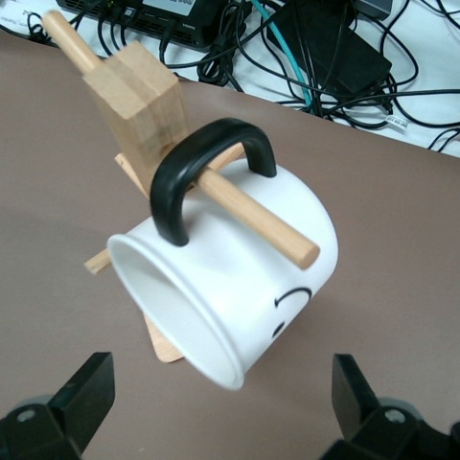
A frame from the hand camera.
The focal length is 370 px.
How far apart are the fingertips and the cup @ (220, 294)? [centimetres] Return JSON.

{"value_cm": 4.1}

